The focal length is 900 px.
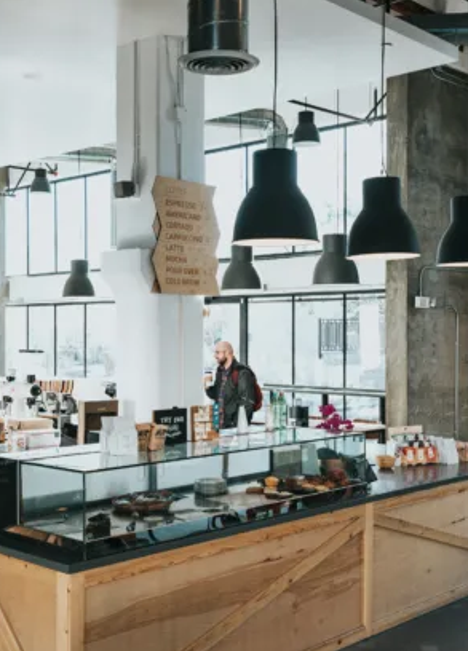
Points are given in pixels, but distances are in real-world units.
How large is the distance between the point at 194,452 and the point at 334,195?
9.39 meters

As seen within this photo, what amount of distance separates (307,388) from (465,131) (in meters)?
4.16

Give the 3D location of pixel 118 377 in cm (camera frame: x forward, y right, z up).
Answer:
(676, -86, -39)

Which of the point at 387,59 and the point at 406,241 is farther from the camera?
the point at 387,59

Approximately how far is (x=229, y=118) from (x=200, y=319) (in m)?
6.55

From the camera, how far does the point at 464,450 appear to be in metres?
7.13

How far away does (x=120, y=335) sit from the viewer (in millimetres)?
6679

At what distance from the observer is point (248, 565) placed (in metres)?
4.75

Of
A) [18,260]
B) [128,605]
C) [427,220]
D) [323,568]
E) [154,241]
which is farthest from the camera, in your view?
[18,260]

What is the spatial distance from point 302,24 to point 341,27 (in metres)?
0.29

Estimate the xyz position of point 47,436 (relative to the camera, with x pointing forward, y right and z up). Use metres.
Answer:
(8.06, -1.68, -1.00)

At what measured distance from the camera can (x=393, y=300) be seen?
10537mm

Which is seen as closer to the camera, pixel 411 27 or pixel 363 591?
pixel 363 591

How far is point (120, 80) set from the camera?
22.5 ft

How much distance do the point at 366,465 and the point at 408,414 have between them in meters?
4.58

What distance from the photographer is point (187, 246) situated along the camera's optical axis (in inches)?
260

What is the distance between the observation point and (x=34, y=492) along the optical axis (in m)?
4.25

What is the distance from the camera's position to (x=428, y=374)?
35.0 ft

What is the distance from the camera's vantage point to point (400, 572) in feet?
19.5

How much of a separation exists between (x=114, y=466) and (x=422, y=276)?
23.7 feet

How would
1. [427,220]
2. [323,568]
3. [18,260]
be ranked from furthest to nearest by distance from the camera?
[18,260] > [427,220] > [323,568]

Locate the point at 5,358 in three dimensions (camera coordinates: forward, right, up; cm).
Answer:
(1822, -461, -67)

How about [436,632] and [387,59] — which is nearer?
[436,632]
